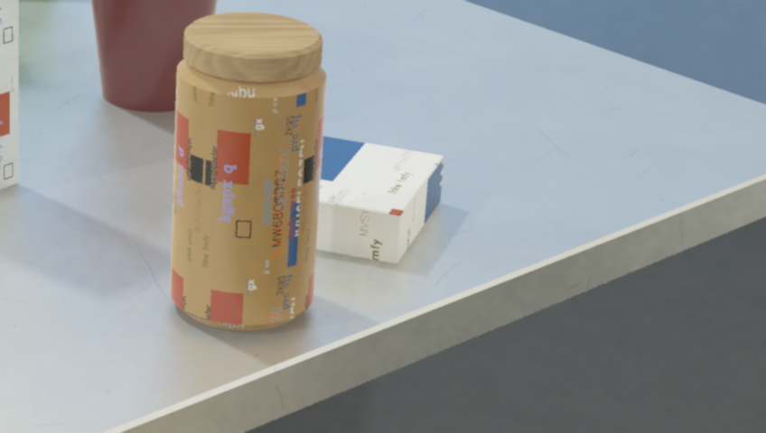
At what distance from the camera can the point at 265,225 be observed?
0.990 metres

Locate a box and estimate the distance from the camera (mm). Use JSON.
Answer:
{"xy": [375, 198], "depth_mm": 1107}

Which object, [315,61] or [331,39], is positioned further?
[331,39]

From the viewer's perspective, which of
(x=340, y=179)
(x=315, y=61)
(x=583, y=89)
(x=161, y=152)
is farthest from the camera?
(x=583, y=89)

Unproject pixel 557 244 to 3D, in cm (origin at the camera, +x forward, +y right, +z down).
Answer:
(114.0, 9.5, 1.5)

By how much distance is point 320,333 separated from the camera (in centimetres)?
102.0

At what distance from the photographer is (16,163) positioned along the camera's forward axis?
3.804 ft

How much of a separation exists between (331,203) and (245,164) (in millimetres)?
129

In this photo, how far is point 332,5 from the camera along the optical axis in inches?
59.36

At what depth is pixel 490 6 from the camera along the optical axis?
3642mm

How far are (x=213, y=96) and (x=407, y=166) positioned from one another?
0.209m

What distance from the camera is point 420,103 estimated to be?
1331mm

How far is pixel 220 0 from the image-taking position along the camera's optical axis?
4.926 feet

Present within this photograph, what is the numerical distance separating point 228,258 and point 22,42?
1.463 ft

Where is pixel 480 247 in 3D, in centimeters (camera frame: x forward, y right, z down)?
(112.8, 5.2, 1.7)

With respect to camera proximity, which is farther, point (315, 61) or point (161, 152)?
point (161, 152)

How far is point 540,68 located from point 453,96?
0.303 ft

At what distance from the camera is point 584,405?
9.659 feet
